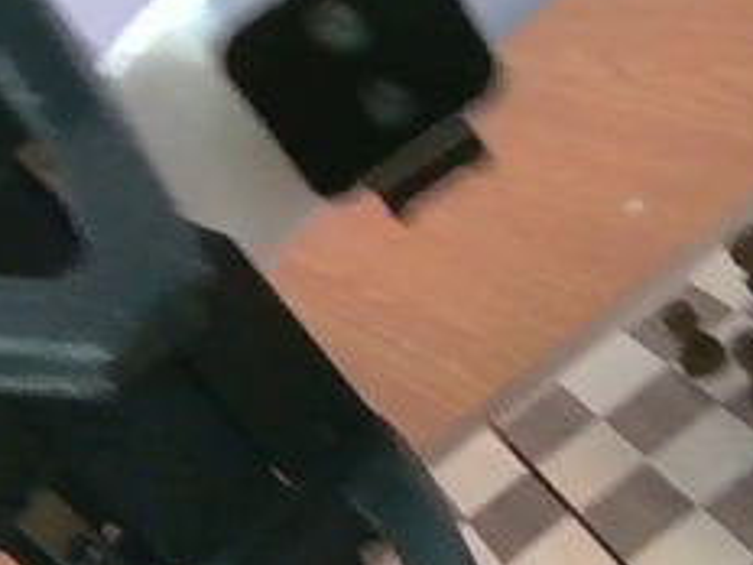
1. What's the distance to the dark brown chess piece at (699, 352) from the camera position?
approx. 0.422 meters
